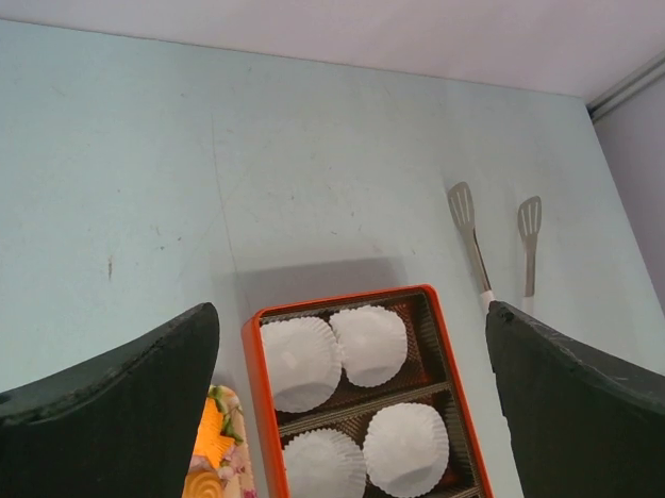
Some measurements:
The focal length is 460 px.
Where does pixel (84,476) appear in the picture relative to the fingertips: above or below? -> below
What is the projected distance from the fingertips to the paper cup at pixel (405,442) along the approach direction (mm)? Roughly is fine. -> 71
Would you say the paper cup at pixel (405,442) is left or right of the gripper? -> right
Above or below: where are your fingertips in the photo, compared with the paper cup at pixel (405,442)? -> above
